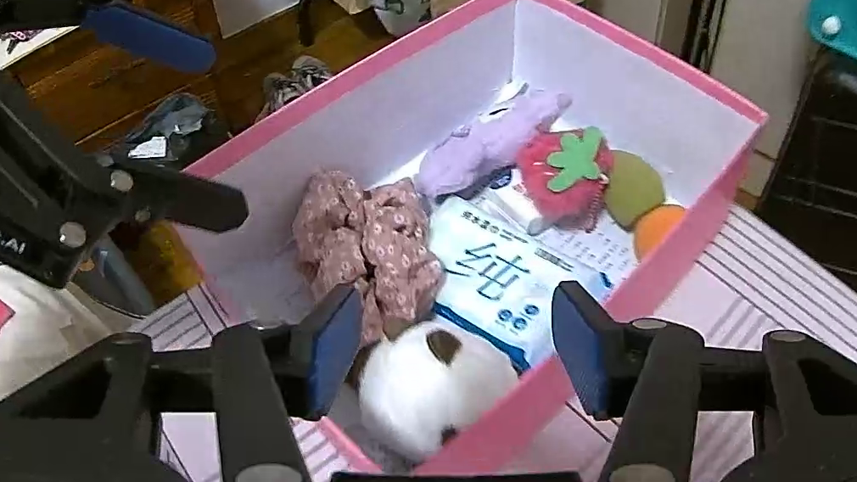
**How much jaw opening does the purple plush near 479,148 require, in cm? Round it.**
3

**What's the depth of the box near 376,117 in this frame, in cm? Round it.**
41

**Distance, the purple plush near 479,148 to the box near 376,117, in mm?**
70

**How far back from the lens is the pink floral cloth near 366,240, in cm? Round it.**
36

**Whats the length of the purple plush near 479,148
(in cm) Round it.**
11

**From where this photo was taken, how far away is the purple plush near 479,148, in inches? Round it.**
16

